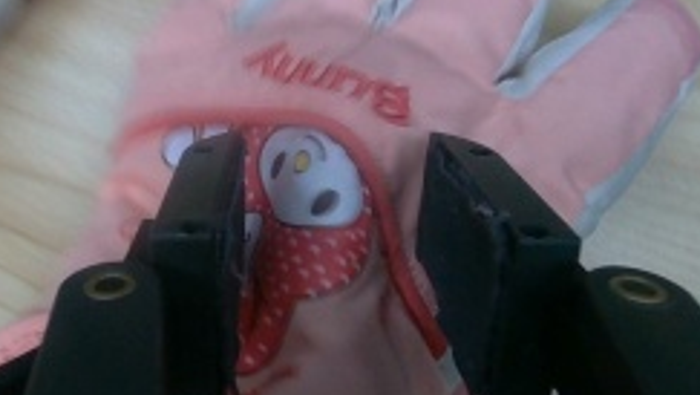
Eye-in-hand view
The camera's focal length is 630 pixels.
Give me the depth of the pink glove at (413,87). 12.3 centimetres
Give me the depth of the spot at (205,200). 8.0 centimetres
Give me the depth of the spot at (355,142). 10.9 centimetres
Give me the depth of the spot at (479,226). 8.1 centimetres
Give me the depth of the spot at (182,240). 7.2 centimetres
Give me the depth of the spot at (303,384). 9.4 centimetres
